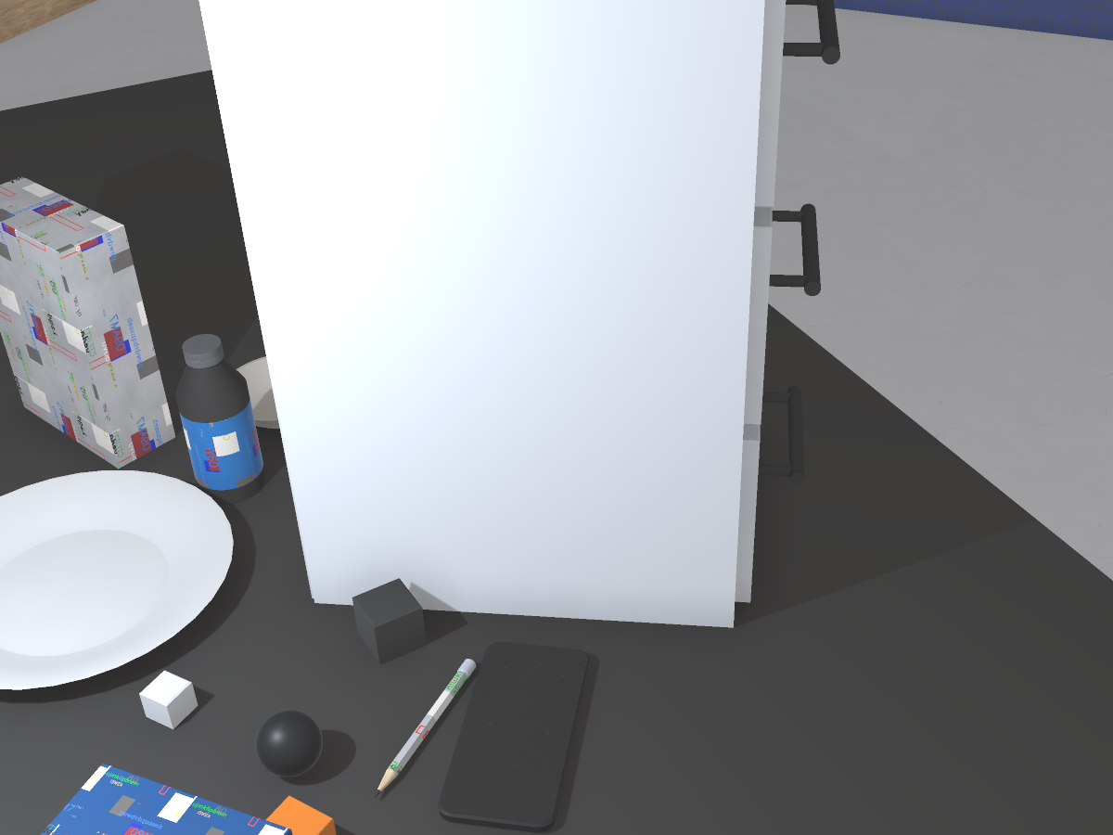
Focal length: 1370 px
(1) How far does the block near (x=169, y=700) lie from the point of view of this shot?
a) 91.6 cm
b) 28.1 cm
c) 61.8 cm
d) 41.6 cm
Solution: a)
(2) ok so the box near (x=78, y=325) and the pencil near (x=427, y=724), which one is further away from the camera in this shot
a) the box
b) the pencil
Solution: a)
(3) Please tell me the depth of pixel (x=17, y=264) as seen from the camera.
a) 77.3 cm
b) 111.7 cm
c) 53.5 cm
Solution: b)
